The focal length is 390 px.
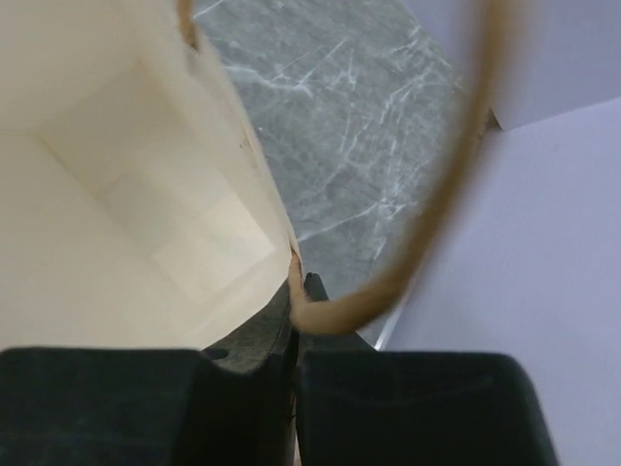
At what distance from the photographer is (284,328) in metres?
0.092

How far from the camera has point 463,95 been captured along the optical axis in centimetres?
57.2

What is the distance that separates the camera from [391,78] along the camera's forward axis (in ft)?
1.695

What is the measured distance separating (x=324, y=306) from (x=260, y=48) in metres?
0.405

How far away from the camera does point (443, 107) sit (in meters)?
0.555

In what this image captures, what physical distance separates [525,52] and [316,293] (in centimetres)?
52.8

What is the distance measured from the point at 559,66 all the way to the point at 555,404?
40.2cm

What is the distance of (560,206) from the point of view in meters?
0.454

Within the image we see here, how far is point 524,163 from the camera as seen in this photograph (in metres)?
0.539

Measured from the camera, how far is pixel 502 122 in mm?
603

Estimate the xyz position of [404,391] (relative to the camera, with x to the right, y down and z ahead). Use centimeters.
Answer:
(0.8, 1.3, 3.2)

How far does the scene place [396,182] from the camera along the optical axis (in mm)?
516

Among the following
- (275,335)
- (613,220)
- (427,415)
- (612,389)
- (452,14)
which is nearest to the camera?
(427,415)

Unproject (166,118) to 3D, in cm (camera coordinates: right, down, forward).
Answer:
(-15.4, -12.2, 42.0)

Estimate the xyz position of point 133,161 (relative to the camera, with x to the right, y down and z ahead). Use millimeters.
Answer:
(-186, -75, 414)

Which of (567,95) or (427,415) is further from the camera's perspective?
(567,95)

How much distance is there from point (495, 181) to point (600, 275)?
0.746ft

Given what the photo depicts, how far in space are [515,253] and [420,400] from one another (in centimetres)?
49.8

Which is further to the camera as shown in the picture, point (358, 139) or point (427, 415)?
point (358, 139)

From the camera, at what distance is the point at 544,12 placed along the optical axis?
0.444m

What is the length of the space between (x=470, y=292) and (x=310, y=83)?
325 millimetres

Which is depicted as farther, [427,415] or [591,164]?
[591,164]

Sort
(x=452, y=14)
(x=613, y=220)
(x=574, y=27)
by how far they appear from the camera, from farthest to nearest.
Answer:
(x=452, y=14)
(x=574, y=27)
(x=613, y=220)
